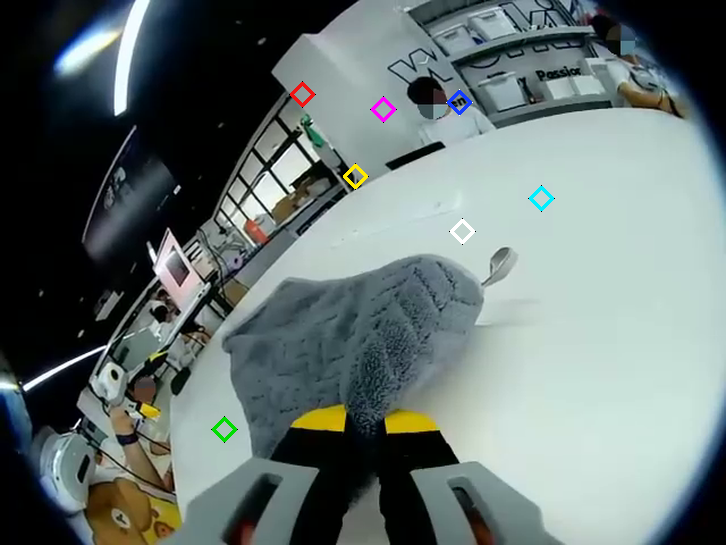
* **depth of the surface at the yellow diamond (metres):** 2.57
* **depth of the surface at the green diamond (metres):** 0.24
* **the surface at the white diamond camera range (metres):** 0.25
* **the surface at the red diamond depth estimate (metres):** 2.00
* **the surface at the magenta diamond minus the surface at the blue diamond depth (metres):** 0.46
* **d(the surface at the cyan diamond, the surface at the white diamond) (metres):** 0.11
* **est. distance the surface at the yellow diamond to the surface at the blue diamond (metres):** 1.48
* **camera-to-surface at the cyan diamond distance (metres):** 0.20
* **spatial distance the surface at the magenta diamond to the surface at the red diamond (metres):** 1.02
